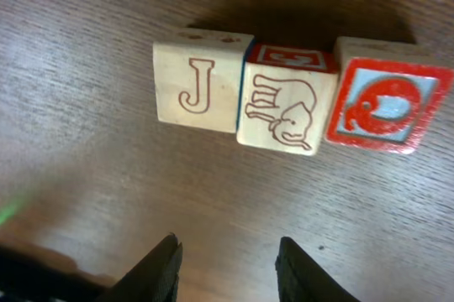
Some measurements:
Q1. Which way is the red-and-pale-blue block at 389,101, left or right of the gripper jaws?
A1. right

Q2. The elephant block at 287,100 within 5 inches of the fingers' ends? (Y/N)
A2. Y

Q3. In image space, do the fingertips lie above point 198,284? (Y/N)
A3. Y

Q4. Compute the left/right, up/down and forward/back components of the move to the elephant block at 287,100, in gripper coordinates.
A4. right by 0.8 inches, up by 1.9 inches, forward by 0.6 inches

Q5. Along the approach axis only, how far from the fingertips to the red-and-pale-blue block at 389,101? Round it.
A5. 1 centimetre

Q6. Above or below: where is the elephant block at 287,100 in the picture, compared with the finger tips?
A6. above

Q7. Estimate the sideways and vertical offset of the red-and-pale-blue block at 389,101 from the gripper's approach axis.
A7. right by 2.0 inches, up by 2.0 inches

